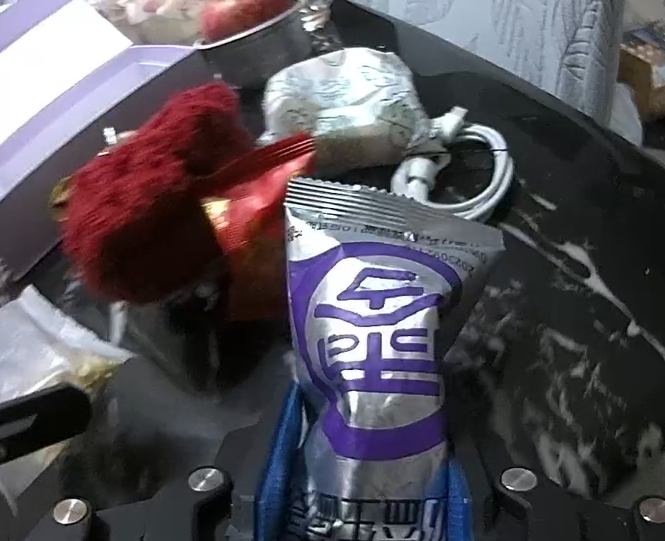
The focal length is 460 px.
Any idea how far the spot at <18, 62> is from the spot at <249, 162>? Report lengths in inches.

Approximately 22.2 in.

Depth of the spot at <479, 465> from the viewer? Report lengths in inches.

Approximately 3.2 in.

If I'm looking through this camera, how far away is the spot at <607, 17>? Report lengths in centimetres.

Approximately 29.0 cm.

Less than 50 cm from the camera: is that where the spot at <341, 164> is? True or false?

True.

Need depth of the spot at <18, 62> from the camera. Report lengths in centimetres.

Approximately 47.6 cm.

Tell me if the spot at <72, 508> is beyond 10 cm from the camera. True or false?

False.

